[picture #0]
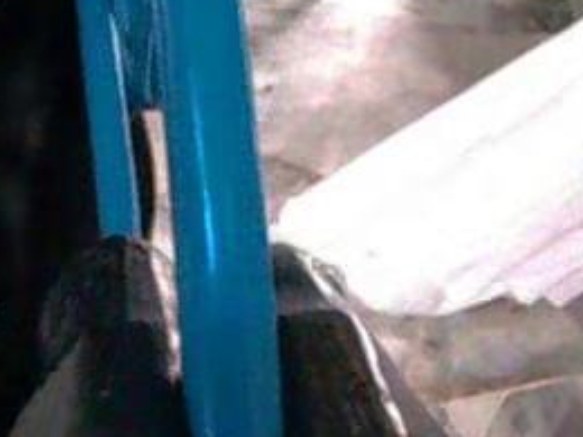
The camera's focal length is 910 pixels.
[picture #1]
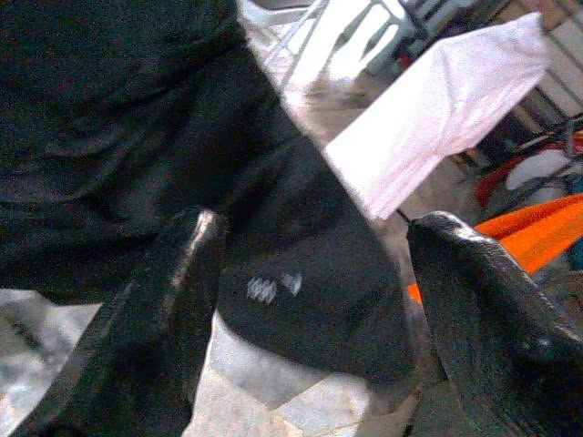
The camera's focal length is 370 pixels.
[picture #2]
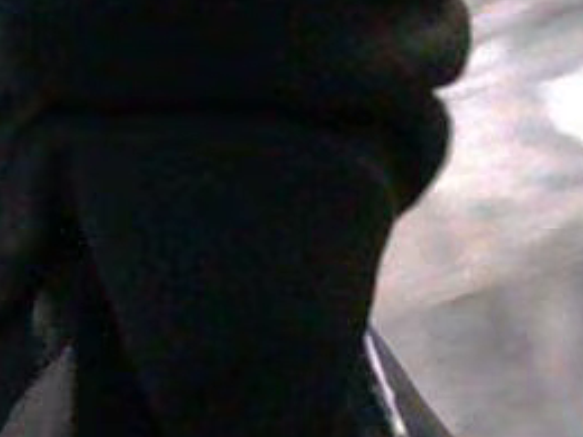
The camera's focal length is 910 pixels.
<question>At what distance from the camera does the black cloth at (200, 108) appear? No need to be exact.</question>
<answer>65 mm</answer>
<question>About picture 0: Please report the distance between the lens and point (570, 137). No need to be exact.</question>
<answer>807 mm</answer>
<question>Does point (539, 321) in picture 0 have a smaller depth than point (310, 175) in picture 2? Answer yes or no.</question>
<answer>no</answer>
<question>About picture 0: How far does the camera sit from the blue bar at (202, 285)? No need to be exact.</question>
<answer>63 mm</answer>
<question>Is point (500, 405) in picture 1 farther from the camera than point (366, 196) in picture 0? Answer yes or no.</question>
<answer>no</answer>
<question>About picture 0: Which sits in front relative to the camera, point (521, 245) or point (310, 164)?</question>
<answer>point (521, 245)</answer>
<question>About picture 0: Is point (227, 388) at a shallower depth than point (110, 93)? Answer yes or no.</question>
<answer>yes</answer>
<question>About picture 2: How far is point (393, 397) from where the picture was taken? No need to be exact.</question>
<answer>65 mm</answer>
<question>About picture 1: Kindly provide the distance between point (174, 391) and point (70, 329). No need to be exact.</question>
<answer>799 mm</answer>
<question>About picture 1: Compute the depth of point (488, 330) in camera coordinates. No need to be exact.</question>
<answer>63 mm</answer>
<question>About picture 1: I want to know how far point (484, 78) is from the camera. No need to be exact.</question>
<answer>704 mm</answer>
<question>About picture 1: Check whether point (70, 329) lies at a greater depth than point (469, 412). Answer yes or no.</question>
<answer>yes</answer>
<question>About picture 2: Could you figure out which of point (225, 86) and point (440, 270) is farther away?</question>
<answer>point (440, 270)</answer>
